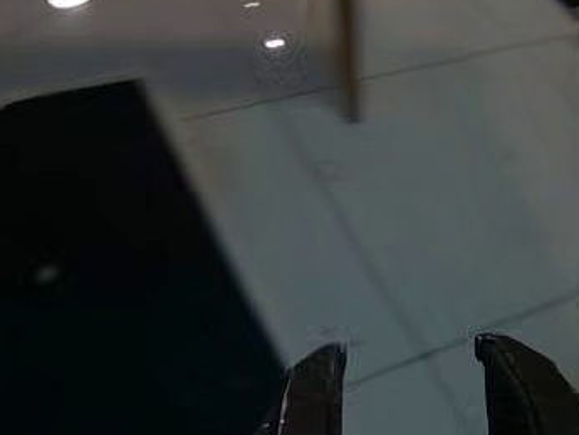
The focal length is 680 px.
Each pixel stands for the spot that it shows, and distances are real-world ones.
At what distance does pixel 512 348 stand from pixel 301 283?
86.9 centimetres

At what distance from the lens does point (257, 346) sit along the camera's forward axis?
2.957 ft

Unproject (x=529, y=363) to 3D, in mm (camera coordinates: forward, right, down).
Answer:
(94, 34, 21)

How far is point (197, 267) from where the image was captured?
0.968m

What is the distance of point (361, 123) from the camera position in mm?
1174

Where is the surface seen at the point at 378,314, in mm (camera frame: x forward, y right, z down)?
(942, 125, 136)

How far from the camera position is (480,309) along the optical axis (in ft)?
3.125

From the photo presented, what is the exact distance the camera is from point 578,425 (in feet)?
0.258

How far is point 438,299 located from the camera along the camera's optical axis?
3.148 ft

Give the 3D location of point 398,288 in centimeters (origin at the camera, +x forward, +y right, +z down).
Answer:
(96.8, 15.7, 10.2)

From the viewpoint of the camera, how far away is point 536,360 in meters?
0.095

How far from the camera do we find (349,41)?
1.079 metres

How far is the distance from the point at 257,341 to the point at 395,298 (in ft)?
0.673

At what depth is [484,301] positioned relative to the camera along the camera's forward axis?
96.0 cm
